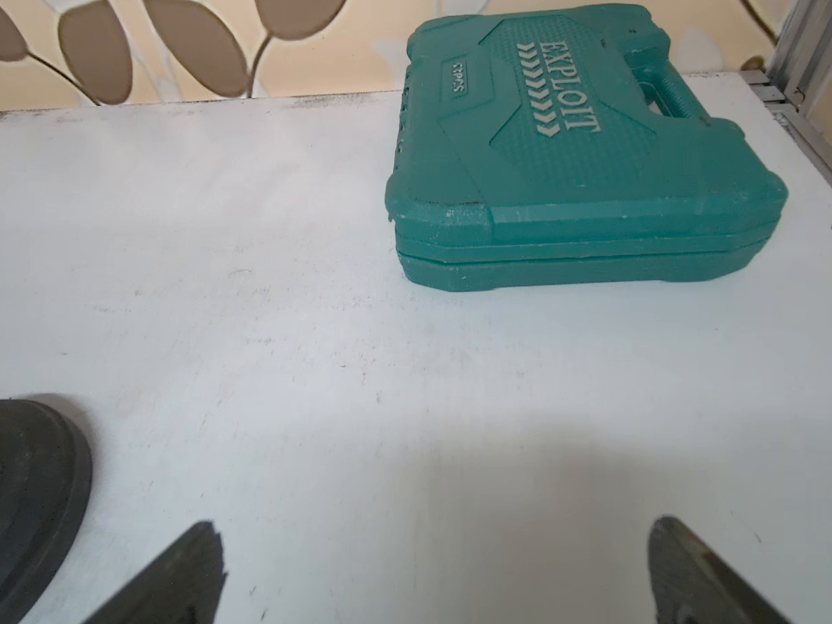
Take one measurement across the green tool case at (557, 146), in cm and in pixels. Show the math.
True size ≈ 18.5 cm
Opposite edges: (394, 154), (744, 138)
Size in pixels = √((744 − 394)² + (154 − 138)²) = 350 px
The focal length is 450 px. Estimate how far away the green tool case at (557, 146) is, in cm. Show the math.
Depth = focal length × true size / size in pixels = 450 × 18.5 / 350 = 23.8 cm
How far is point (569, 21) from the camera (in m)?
0.350
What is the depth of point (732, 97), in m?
0.369
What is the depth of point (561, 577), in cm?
16.5
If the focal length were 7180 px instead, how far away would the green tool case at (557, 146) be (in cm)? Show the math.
Depth = focal length × true size / size in pixels = 7180 × 18.5 / 350 = 379.5 cm
